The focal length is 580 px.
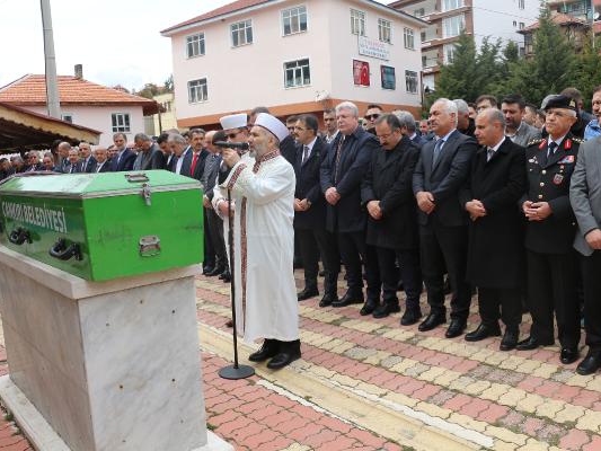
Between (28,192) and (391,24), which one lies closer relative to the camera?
(28,192)

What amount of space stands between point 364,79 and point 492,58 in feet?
32.0

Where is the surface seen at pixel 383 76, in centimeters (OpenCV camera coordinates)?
(473, -847, 3307)

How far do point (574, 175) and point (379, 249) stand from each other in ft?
7.03

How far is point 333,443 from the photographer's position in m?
3.34

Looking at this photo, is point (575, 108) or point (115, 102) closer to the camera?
point (575, 108)

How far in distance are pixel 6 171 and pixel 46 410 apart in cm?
1400

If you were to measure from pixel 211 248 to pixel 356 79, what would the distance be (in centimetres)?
2363

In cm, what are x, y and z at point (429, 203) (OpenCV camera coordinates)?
(113, -19, 513)

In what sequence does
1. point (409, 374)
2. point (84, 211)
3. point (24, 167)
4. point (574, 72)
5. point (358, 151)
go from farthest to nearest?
point (574, 72), point (24, 167), point (358, 151), point (409, 374), point (84, 211)

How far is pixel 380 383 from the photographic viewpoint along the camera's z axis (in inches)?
168

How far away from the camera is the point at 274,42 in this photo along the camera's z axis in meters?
30.9

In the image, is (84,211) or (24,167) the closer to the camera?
(84,211)

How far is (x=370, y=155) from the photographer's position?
19.7 feet

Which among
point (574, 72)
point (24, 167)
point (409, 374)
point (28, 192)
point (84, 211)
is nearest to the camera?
point (84, 211)

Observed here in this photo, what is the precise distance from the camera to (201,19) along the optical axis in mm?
32932

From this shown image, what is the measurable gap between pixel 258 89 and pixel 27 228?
29.2m

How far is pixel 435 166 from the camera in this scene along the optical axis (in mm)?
5247

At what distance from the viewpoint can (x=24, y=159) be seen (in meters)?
15.8

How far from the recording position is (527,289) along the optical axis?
519cm

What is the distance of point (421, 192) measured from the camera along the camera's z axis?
522 centimetres

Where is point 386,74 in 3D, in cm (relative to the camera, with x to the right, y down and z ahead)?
(489, -859, 3329)

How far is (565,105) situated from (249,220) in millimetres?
2569
